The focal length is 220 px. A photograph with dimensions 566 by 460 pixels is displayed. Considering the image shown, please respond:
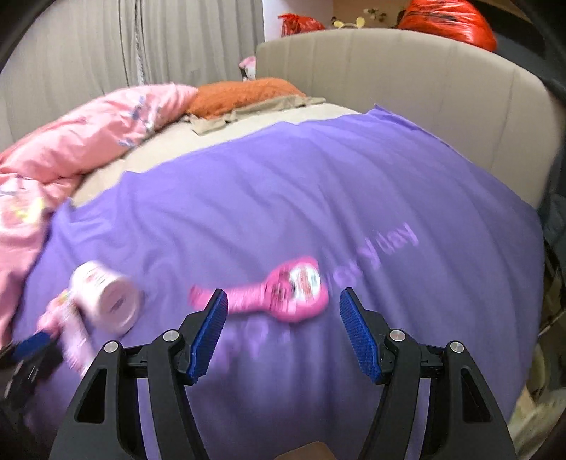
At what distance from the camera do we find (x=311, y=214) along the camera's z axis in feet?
0.752

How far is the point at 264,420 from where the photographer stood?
0.317ft

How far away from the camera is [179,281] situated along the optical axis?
0.574 ft

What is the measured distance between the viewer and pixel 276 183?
275 mm

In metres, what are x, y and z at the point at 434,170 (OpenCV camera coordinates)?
(0.259, -0.116, 0.298)

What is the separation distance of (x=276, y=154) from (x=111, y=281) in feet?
0.988

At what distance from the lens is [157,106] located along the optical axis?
1.683 feet

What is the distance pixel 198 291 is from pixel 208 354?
0.314ft

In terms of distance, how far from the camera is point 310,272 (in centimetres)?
15.1

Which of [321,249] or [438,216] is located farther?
[438,216]

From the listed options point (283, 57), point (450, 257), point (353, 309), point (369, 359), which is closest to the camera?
point (369, 359)

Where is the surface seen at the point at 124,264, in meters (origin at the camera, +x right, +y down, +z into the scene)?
(-0.170, 0.028, 0.187)

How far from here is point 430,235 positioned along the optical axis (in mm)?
197

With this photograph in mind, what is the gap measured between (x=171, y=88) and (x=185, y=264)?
0.734 metres

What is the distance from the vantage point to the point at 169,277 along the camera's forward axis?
17.8cm

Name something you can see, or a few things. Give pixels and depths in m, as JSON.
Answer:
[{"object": "padded beige headboard", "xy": [406, 88], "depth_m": 0.450}, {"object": "small bright pink packet", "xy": [293, 289], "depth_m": 0.142}]

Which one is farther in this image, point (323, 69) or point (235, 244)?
point (323, 69)

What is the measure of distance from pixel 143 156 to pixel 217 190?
0.335 m
